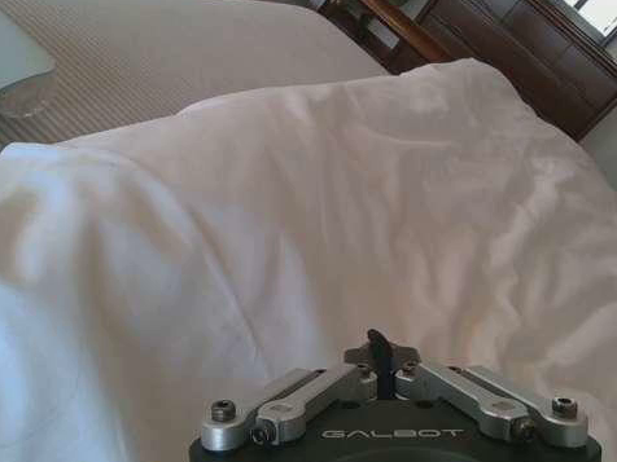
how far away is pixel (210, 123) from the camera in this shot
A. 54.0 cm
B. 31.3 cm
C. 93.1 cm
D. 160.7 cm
B
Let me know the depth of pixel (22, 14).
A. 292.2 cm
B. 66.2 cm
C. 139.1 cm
B
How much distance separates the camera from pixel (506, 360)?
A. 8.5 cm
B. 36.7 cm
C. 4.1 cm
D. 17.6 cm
B
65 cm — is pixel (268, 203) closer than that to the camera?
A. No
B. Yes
B
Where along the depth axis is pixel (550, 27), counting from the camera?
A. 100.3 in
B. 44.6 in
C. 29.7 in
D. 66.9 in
A
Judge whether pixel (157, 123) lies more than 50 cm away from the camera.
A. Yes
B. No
B
